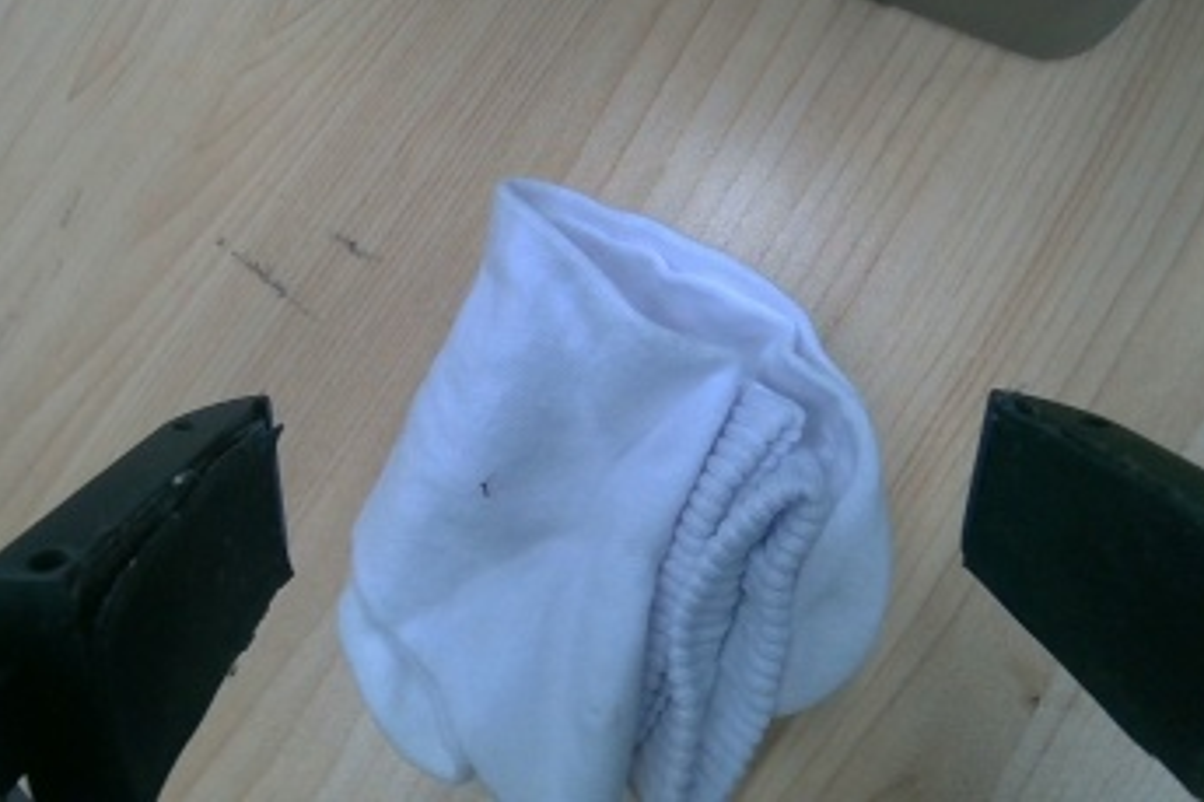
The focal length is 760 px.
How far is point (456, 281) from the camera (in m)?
0.189
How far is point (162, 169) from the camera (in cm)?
22.3
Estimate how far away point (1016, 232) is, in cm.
15.6
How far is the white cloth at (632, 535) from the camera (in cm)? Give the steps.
Real size ~ 9.7 cm
Edges: (401, 438), (872, 637)
Size in pixels = sqrt((872 - 401)**2 + (637 - 438)**2) = 511 px
Depth = focal length * real size / size in pixels = 760 * 9.7 / 511 = 14.4 cm
